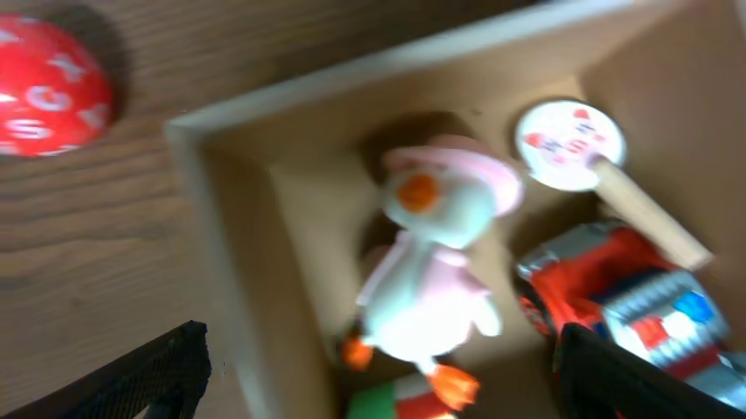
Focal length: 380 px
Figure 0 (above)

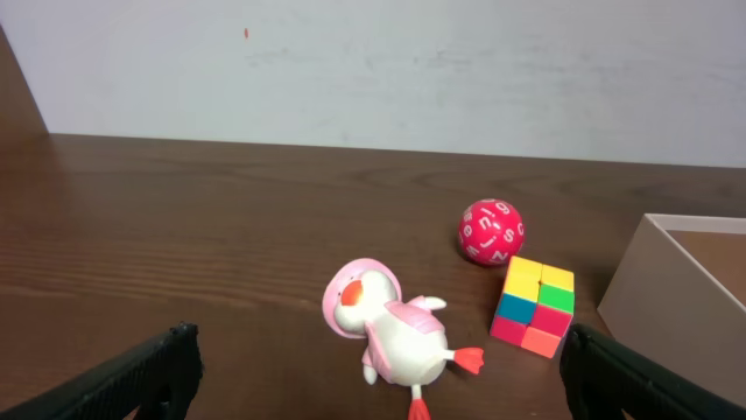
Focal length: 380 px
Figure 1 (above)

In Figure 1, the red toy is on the right.
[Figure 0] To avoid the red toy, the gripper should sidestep right.
